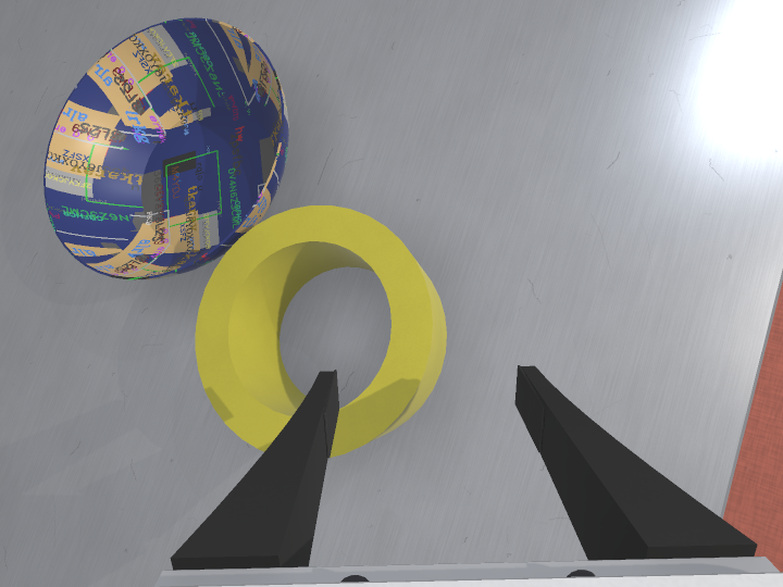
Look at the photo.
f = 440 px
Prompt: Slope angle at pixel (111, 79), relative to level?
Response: 68 degrees

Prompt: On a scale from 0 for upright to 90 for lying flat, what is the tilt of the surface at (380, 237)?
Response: 90 degrees

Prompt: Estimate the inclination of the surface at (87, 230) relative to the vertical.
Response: 28 degrees

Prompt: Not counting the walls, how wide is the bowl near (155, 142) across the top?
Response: 146 millimeters

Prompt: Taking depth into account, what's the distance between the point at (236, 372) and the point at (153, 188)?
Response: 156 millimeters

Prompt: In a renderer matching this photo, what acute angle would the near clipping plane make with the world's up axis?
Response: 73 degrees

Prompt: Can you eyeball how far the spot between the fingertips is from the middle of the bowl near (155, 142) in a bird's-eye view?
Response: 194 millimeters

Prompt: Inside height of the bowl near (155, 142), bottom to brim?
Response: 41 millimeters

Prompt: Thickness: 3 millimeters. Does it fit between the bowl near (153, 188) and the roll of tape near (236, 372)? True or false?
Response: true

